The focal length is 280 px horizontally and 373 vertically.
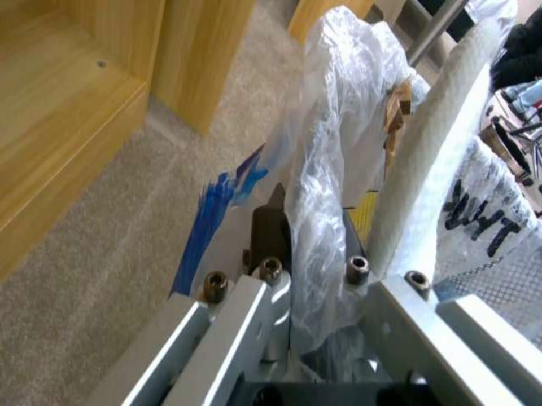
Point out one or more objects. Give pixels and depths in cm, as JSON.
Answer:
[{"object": "bag", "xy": [322, 225], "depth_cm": 10.1}]

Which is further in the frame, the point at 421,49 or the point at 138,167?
the point at 421,49

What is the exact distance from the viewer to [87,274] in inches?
16.84

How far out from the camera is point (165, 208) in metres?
0.542

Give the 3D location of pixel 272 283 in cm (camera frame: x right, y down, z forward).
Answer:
(0.1, 2.0, 9.4)

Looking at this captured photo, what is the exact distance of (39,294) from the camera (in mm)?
388

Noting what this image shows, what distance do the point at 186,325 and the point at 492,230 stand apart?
8.44 inches

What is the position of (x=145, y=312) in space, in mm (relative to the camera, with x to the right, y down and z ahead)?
(-201, 132, 446)

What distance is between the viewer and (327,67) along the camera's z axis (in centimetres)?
12.4

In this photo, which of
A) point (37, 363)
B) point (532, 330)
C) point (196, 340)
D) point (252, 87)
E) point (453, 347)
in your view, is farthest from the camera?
point (252, 87)

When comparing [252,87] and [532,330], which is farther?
[252,87]

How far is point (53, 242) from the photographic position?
42.2 cm

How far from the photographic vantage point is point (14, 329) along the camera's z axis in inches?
14.21

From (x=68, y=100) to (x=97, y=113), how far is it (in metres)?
0.042

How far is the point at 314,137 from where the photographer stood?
0.111 metres

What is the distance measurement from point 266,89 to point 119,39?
20.38 inches

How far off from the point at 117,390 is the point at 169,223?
49.7 centimetres

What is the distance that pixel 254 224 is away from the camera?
11.0cm
